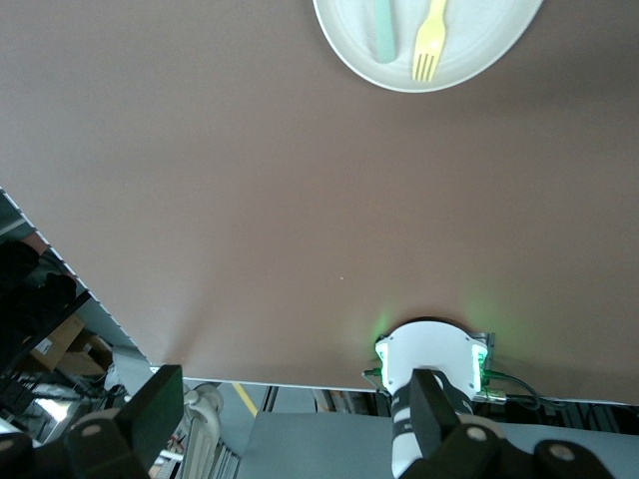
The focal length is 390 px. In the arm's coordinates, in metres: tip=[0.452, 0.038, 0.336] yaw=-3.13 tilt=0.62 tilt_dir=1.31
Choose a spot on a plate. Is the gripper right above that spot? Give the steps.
Plate: at (482, 29)
Where the gripper would land: (369, 106)
Gap right in the picture ~ 0.100 m
Gap up in the picture ~ 0.080 m
Picture right, in the arm's axes = (cos(yaw), sin(yaw)) = (cos(-3.13), sin(-3.13)) = (-1.000, -0.012)
Picture up, in the arm's axes = (-sin(yaw), cos(yaw)) = (0.012, -1.000)
Move = gap right * picture right + gap up * picture up = 0.100 * (-1.000, -0.012) + 0.080 * (0.012, -1.000) = (-0.099, -0.081) m
Goal = tip + move = (0.452, 0.038) + (-0.099, -0.081) = (0.353, -0.043) m
Length of the move = sqrt((-0.099)**2 + (-0.081)**2) = 0.128 m
Lined up (within 0.02 m)? 0.128 >= 0.02, so no
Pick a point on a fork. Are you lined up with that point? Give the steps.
Fork: at (431, 34)
Where the gripper would land: (369, 106)
Gap right in the picture ~ 0.055 m
Gap up in the picture ~ 0.075 m
Picture right, in the arm's axes = (cos(yaw), sin(yaw)) = (cos(-3.13), sin(-3.13)) = (-1.000, -0.012)
Picture up, in the arm's axes = (-sin(yaw), cos(yaw)) = (0.012, -1.000)
Move = gap right * picture right + gap up * picture up = 0.055 * (-1.000, -0.012) + 0.075 * (0.012, -1.000) = (-0.054, -0.076) m
Goal = tip + move = (0.452, 0.038) + (-0.054, -0.076) = (0.398, -0.038) m
Length of the move = sqrt((-0.054)**2 + (-0.076)**2) = 0.093 m
Lined up (within 0.02 m)? 0.093 >= 0.02, so no
